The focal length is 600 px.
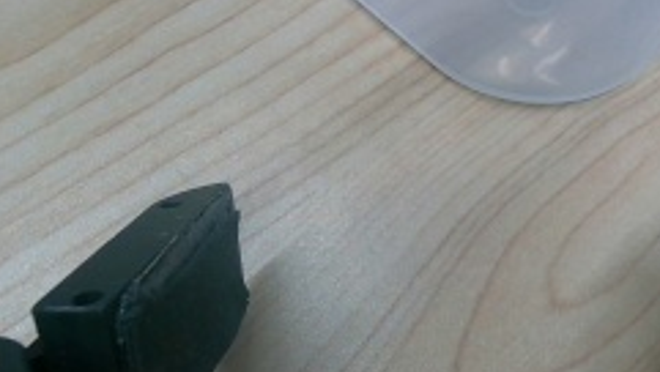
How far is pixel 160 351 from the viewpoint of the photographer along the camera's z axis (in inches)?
2.74

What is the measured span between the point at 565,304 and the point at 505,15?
66mm

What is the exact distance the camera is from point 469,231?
10.5cm

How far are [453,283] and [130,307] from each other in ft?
0.180

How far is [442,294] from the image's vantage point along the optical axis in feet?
0.328

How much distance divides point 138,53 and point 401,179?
0.208ft

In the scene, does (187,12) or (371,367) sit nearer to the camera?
(371,367)

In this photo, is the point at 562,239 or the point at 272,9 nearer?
the point at 562,239

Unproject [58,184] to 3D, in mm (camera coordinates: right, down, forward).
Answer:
(-50, 0, 122)

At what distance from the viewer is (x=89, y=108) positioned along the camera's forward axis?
130 mm

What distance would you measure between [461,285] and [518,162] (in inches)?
1.08

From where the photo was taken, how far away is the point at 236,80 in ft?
0.421

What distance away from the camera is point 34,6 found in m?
0.146

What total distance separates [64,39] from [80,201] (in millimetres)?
41

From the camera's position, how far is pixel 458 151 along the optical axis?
0.371 feet

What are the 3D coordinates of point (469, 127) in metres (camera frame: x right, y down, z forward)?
(0.028, -0.012, 0.116)

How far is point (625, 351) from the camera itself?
90mm

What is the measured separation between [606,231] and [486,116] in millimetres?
33

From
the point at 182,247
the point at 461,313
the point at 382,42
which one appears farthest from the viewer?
the point at 382,42

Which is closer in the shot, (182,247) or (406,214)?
(182,247)

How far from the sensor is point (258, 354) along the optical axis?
0.100 m

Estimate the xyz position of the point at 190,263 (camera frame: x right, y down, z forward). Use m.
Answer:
(-0.017, 0.010, 0.077)

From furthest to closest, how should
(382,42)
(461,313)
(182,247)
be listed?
1. (382,42)
2. (461,313)
3. (182,247)
